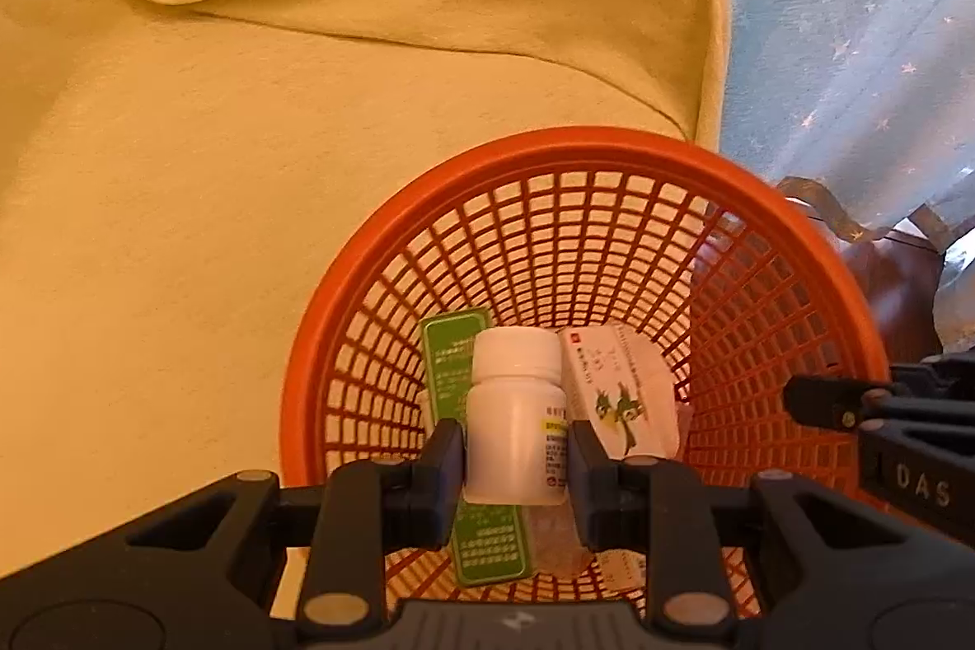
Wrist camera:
Q1. When the white pill bottle is moved to the yellow cloth located at [156, 74], is the motion up or down in the image?
A1. Up

Q2. to bring the white pill bottle to the yellow cloth located at [156, 74], closer to camera or farther from camera?
A2. Farther

Q3. To place the white pill bottle at the yellow cloth located at [156, 74], which direction across the image would it travel, left or right?
A3. Left

Q4. Given a 1cm finger opening, is the white pill bottle too wide?
A4. Yes

